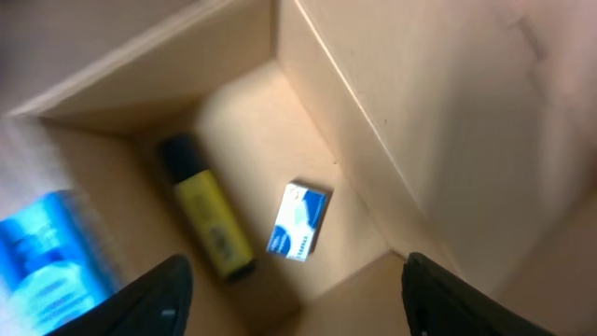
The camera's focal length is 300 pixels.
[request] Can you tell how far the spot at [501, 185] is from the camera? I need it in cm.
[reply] It's 16.4 cm away.
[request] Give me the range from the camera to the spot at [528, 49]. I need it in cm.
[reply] Roughly 18.5 cm from the viewpoint.
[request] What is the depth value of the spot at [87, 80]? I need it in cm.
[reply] I'd say 13.8 cm.
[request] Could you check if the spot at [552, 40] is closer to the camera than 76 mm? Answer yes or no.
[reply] No
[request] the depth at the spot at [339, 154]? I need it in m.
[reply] 0.234 m, roughly.
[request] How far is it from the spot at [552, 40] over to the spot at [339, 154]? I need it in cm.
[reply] About 14.8 cm.
